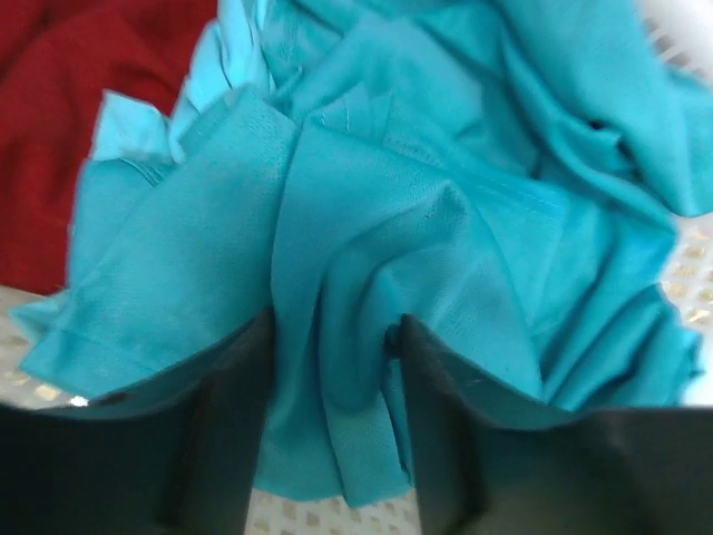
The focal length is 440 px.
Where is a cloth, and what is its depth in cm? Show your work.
Position in the image: (461, 166)
Edge pixels: (84, 253), (668, 253)
Span in pixels = 668 − 84 = 584 px
Actual span ≈ 23.8 cm
Distance from the camera = focal length × actual span ÷ span in pixels = 440 × 23.8 ÷ 584 = 17.9 cm
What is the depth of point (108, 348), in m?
0.143
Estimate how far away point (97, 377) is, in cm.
13.9
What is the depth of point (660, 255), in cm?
19.6
